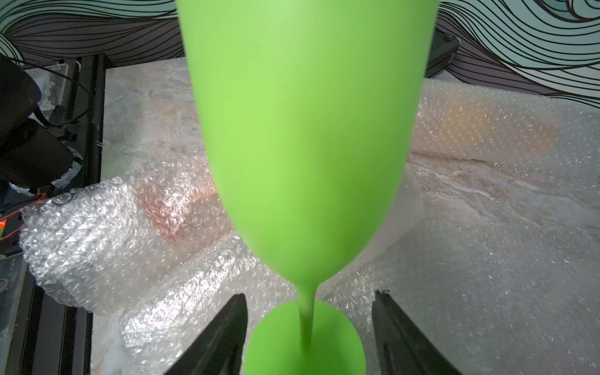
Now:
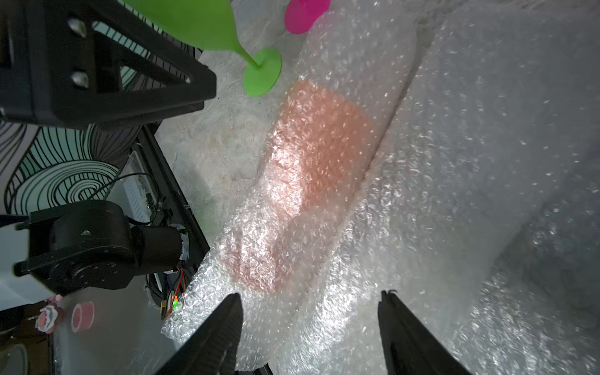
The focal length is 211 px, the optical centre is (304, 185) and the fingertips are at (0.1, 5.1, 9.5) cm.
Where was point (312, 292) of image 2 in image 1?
[206, 252]
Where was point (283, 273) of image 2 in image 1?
[191, 224]
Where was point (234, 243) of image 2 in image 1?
[163, 177]
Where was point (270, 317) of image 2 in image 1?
[152, 258]
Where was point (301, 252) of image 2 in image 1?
[215, 216]
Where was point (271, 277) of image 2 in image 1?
[180, 221]
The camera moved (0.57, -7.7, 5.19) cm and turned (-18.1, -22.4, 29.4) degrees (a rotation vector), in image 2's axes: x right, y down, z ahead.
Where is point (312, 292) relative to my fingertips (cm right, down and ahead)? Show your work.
In image 1: (206, 252)
Lens distortion: small
With the camera's turn undone = (206, 252) rotated by (18.1, 22.4, -29.4) degrees = (318, 198)
Parallax in y = 198 − 292 = -94 px
Pixels from centre = 198 − 185 = 13 px
Depth = (focal length × move down − pixels from centre × move ahead) ÷ parallax = (211 × (-7.7) − 13 × 5.19) ÷ (-94) = (-1624.7 − 67.47) ÷ (-94) = -1692.17 ÷ (-94) = 18.0 cm
Right of the camera ≈ 0.7 cm
Down from the camera ≈ 8.5 cm
Offset = (right, down, depth) − fingertips = (0.7, 8.5, 18.0) − (0.1, 5.1, 9.5) = (0.6, 3.4, 8.5) cm
If I closed now, would that point be between the fingertips? no
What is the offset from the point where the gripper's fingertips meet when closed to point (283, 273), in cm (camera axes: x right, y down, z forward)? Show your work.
In image 1: (191, 224)
Lens distortion: small
With the camera's turn undone = (191, 224) rotated by (18.1, 22.4, -29.4) degrees = (295, 183)
Parallax in y = 183 − 273 = -90 px
Pixels from centre = 183 − 185 = -2 px
Depth = (focal length × move down − pixels from centre × move ahead) ÷ parallax = (211 × (-7.7) − (-2) × 5.19) ÷ (-90) = (-1624.7 − (-10.38)) ÷ (-90) = -1614.32 ÷ (-90) = 17.9 cm
Right of the camera ≈ -1.8 cm
Down from the camera ≈ 7.0 cm
Offset = (right, down, depth) − fingertips = (-1.8, 7.0, 17.9) − (0.1, 5.1, 9.5) = (-1.9, 1.9, 8.4) cm
If I closed now, would that point be between the fingertips? no
